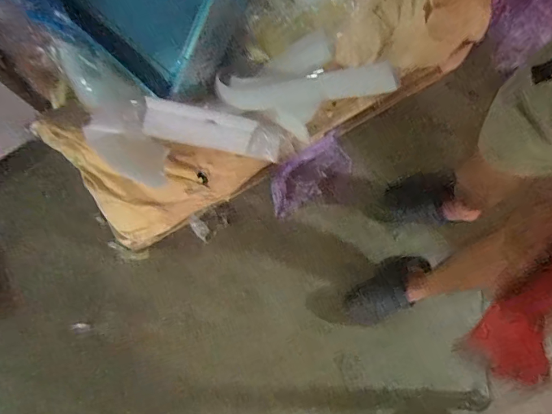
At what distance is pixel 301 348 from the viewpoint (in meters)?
1.176

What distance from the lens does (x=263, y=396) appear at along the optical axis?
114.3 centimetres

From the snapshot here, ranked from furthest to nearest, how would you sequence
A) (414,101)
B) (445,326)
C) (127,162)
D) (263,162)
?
1. (414,101)
2. (445,326)
3. (263,162)
4. (127,162)

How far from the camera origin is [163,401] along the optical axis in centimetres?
113.7

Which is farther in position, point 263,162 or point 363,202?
point 363,202

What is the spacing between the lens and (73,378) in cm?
113.7

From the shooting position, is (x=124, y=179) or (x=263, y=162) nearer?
(x=124, y=179)

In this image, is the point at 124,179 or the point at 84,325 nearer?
the point at 124,179

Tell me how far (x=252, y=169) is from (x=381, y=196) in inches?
16.97

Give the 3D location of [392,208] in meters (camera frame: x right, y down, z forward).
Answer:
(0.345, 0.003, 1.220)

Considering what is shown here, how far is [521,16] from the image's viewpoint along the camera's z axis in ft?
3.658

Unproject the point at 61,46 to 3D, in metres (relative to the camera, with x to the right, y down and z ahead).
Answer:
(-0.456, -0.342, 0.891)

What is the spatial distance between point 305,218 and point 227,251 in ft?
0.821

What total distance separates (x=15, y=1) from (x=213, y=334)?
0.953 m

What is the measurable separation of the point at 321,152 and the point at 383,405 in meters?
0.718

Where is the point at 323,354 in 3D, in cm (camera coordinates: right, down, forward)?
(13.3, 41.2, 116.4)

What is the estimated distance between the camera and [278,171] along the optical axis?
1.200m

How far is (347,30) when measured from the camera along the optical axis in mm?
846

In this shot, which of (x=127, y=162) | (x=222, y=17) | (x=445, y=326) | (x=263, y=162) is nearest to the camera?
(x=222, y=17)

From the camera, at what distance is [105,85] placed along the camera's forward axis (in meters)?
0.885

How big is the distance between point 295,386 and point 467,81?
3.359 ft

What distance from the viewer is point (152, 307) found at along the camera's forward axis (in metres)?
1.198

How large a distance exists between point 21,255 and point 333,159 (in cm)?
94.2
